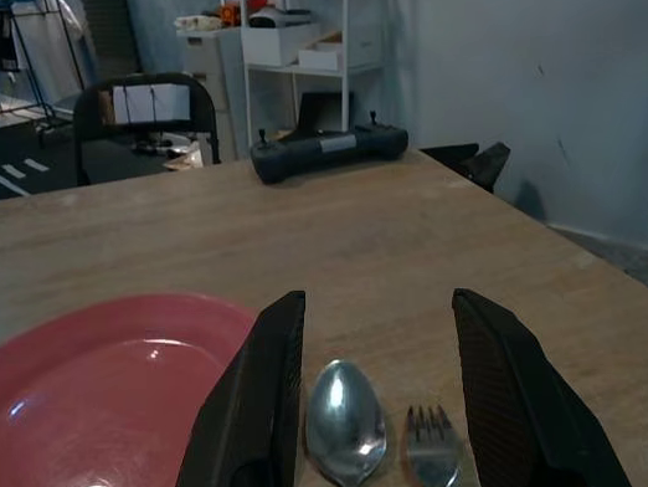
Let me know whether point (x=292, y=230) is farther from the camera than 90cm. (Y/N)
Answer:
N
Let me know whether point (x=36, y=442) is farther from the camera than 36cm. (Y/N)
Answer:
N
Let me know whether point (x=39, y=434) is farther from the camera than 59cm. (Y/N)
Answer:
N
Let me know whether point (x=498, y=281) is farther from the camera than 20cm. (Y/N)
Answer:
Y
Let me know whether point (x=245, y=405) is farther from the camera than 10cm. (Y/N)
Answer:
N
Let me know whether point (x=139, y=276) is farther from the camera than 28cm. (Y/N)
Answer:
Y
